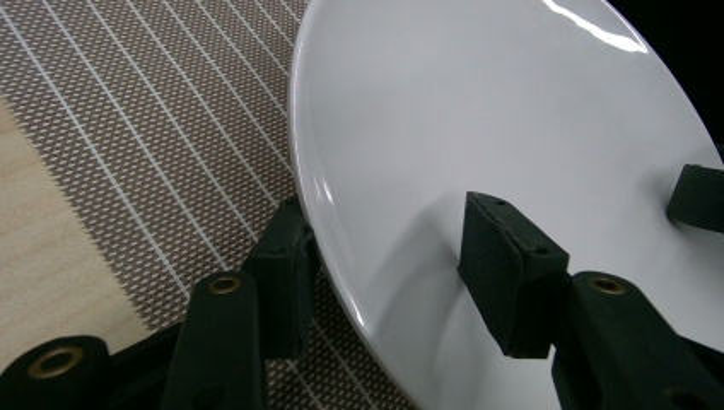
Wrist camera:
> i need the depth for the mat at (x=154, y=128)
About 12.5 centimetres
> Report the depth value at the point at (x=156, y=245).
About 11.0 centimetres
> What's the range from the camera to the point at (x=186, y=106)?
About 13.3 centimetres
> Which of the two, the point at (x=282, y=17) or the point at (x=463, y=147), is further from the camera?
The point at (x=282, y=17)
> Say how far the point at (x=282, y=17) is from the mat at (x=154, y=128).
About 8.5 centimetres
